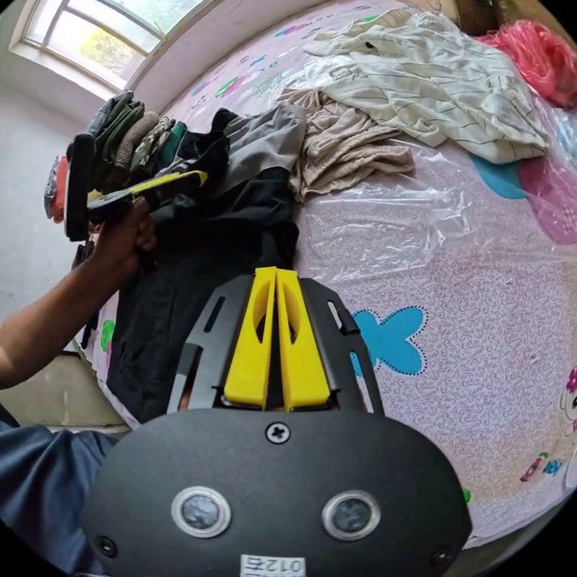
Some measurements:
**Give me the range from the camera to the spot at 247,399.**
approximately 6.1 cm

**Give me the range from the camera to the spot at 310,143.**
approximately 35.1 cm

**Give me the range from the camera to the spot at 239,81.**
approximately 73.9 cm

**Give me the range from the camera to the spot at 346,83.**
approximately 32.7 cm

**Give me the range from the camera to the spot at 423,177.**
approximately 26.8 cm

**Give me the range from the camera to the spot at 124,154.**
approximately 58.2 cm

